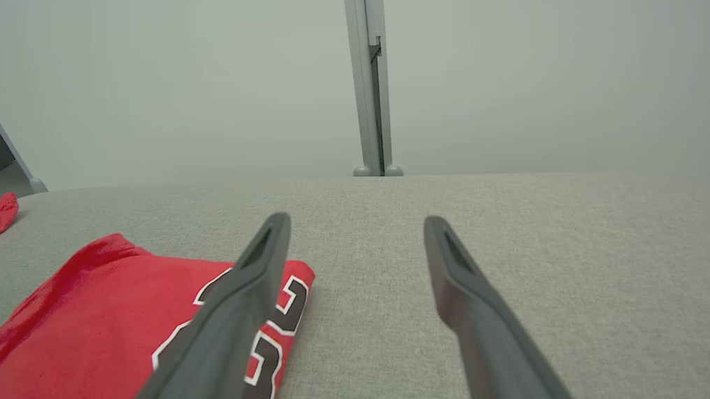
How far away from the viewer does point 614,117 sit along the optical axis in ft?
1.982

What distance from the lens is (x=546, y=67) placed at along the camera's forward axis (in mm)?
587

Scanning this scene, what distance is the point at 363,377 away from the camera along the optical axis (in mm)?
205

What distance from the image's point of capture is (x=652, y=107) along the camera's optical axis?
582mm

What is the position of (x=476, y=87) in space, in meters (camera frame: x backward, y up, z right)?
(-0.626, 0.207, 0.225)

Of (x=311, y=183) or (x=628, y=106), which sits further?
(x=628, y=106)

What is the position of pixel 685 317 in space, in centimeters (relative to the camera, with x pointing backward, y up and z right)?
(-21.3, -7.9, 22.1)

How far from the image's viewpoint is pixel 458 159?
0.705m

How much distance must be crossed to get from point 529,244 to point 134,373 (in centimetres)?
30.1

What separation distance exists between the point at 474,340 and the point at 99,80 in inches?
37.85

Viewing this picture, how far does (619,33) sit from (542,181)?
14.09 inches

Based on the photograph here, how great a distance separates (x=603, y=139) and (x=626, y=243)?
44.8cm

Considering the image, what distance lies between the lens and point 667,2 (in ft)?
1.650

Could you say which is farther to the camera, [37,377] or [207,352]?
[37,377]

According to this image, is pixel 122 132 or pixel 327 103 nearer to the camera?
pixel 327 103

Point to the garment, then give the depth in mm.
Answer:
[91,335], 208 mm

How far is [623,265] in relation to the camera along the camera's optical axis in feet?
0.846

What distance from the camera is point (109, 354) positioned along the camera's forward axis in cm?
19.8
